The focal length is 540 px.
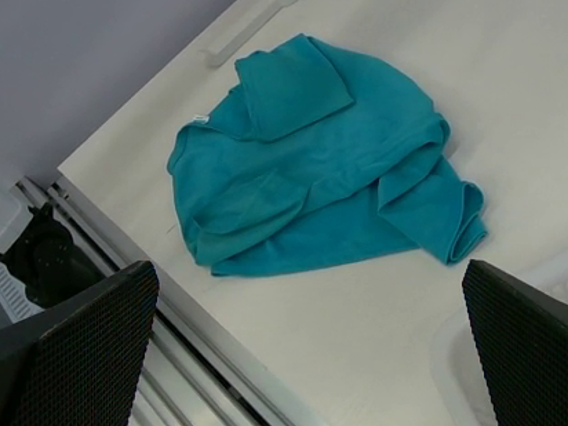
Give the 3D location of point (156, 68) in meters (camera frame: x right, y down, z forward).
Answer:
(-0.217, -0.248, 0.931)

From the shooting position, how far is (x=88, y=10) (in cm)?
81.7

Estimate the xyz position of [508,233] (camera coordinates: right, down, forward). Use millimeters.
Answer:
(211, 19, 498)

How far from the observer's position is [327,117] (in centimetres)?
66.8

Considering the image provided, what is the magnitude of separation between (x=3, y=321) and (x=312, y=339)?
0.42 m

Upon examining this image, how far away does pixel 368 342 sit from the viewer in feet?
1.62

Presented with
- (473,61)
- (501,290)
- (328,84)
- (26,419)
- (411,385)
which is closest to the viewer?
(26,419)

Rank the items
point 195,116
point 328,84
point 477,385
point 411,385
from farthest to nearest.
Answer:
point 195,116 → point 328,84 → point 411,385 → point 477,385

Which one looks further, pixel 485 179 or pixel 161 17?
pixel 161 17

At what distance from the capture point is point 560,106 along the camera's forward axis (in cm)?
55.1

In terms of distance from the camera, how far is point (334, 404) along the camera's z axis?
1.561ft

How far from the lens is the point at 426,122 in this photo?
55.0cm

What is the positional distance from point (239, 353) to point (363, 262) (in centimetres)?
15.4

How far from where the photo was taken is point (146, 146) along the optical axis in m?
0.79

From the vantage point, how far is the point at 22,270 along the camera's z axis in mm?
562

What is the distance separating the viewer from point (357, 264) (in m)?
0.55

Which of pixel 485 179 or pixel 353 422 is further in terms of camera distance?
pixel 485 179

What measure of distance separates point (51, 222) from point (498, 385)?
1.774 ft

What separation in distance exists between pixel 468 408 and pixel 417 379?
12.7 centimetres

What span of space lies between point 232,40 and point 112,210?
0.31 metres

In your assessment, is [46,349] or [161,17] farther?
[161,17]

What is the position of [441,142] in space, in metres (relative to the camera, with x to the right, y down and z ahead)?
(0.162, -0.072, 0.543)

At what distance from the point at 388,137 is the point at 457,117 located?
0.09 m
